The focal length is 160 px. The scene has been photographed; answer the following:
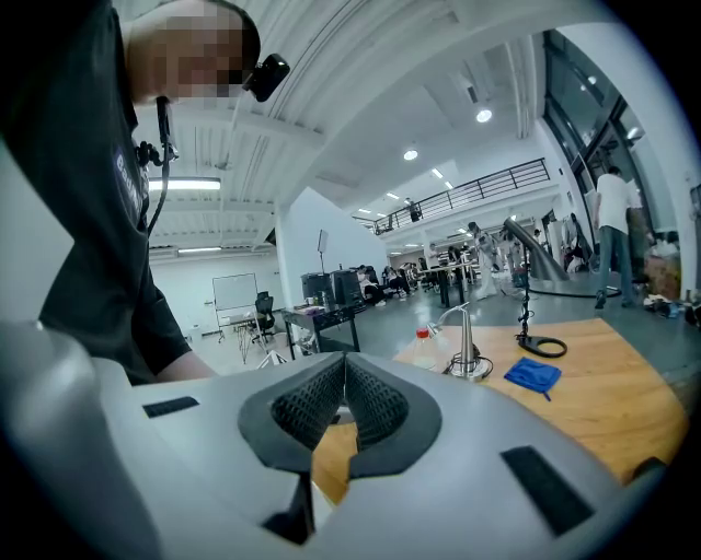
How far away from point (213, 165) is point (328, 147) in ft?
5.247

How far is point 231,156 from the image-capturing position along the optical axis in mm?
1595

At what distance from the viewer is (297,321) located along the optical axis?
71.54 inches

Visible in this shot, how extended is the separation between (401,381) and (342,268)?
12.403 ft

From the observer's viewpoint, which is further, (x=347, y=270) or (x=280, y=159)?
(x=347, y=270)

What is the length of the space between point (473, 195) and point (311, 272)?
535.3 cm

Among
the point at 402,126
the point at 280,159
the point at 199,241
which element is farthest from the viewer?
the point at 199,241

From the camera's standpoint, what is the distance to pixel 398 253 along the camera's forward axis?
16.209ft

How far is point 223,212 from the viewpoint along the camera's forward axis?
257.0 centimetres

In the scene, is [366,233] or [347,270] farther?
[366,233]

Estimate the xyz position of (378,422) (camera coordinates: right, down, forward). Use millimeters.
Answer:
(14, 76, 68)

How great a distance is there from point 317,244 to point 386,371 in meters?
3.525

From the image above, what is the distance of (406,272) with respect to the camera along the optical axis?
4.550 meters

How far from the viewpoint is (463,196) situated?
4.503 metres

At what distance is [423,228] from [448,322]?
12.116 feet

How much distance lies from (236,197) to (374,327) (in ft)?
11.003

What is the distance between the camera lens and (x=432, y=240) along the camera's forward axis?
500.5 cm

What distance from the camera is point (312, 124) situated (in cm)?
148.7

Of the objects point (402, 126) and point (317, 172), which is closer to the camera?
point (317, 172)

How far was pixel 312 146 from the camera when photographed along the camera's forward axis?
1653 millimetres

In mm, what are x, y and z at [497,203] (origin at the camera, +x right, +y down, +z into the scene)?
(4378, -2163, 3719)

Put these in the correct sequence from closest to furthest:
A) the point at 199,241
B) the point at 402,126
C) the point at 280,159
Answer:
the point at 280,159, the point at 402,126, the point at 199,241

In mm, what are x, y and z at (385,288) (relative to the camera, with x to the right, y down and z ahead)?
(910, 311, 4314)
